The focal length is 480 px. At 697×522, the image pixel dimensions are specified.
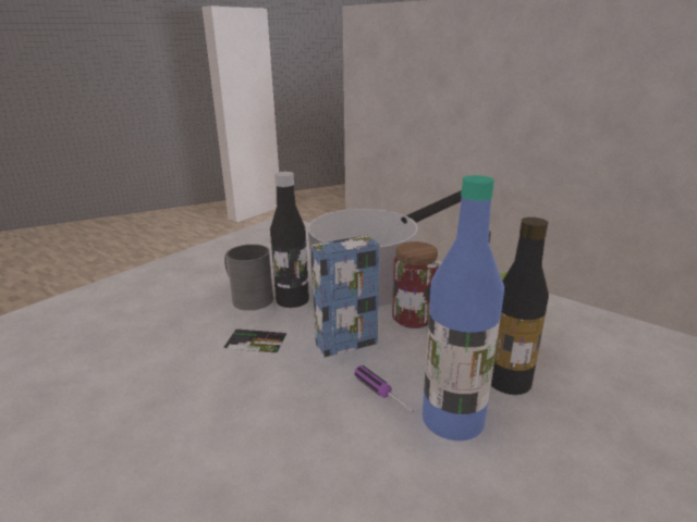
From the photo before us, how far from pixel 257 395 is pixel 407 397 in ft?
0.65

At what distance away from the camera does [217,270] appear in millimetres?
976

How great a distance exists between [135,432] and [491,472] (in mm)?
415

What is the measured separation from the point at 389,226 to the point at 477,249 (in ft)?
1.60

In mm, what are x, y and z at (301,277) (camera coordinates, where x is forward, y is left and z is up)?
(819, 81, -29)

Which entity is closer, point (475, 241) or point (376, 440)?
point (475, 241)

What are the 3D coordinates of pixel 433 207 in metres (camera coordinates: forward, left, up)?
(0.941, -0.168, 0.106)

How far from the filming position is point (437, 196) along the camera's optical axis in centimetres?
127.7

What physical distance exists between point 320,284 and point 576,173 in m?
0.69

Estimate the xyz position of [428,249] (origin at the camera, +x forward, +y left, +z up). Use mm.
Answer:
(742, -124, 18)

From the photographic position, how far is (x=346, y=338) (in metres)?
0.71

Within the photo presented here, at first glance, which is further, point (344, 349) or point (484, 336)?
point (344, 349)

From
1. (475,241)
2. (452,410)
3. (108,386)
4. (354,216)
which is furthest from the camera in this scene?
(354,216)

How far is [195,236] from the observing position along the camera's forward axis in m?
2.83

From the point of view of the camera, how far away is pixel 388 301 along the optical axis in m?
0.84

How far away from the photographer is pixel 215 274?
958 mm

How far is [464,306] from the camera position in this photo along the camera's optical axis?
481mm

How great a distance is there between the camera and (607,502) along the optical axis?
479 millimetres

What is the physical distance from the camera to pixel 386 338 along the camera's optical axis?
746mm

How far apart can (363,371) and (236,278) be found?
0.950 ft

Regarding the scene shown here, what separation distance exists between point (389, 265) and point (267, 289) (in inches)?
8.49

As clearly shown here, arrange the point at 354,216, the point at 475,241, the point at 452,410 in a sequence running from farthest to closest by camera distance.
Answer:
the point at 354,216, the point at 452,410, the point at 475,241

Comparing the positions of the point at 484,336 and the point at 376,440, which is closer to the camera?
the point at 484,336
